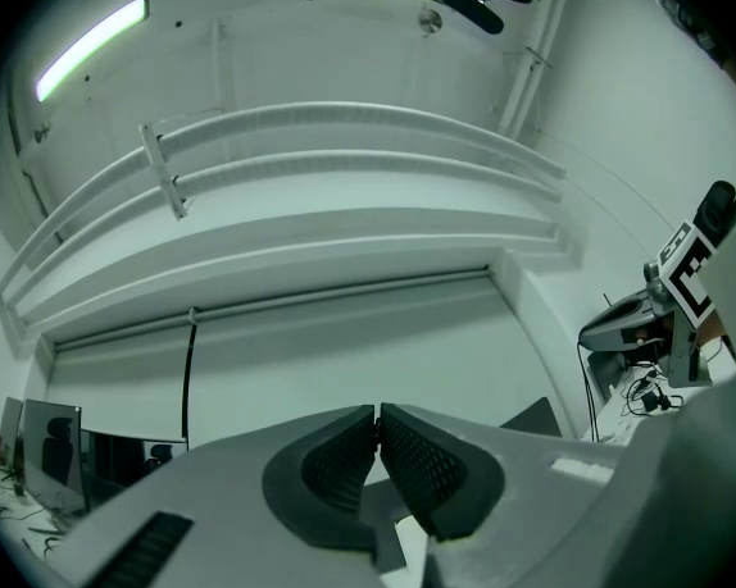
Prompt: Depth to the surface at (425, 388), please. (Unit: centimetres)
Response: It's roughly 70.2 centimetres from the lens.

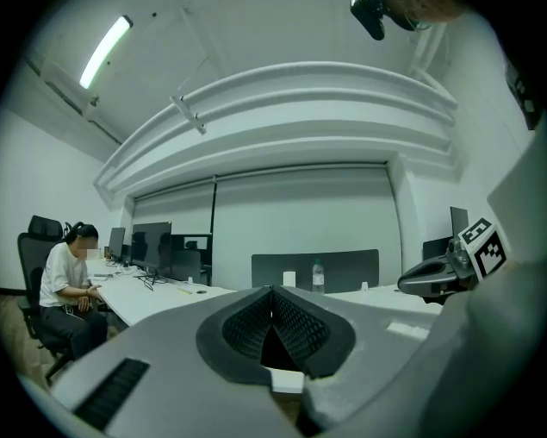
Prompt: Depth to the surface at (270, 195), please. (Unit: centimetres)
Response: It's roughly 115.1 centimetres from the lens.

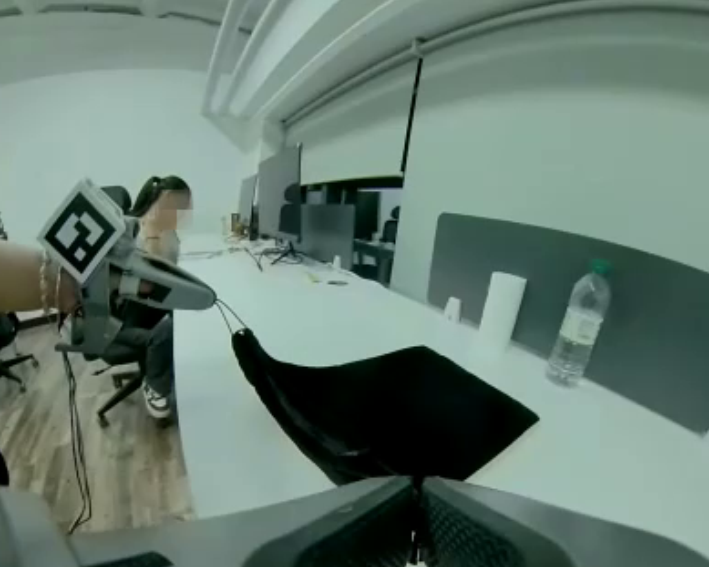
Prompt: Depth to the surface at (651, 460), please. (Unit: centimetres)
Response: It's roughly 17.1 centimetres from the lens.

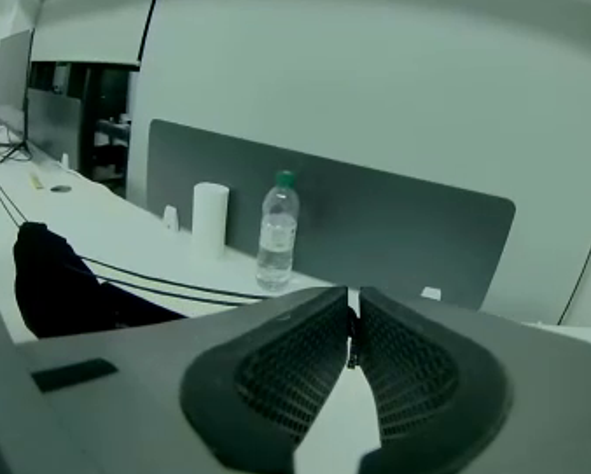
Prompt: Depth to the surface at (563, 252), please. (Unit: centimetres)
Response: It's roughly 53.4 centimetres from the lens.

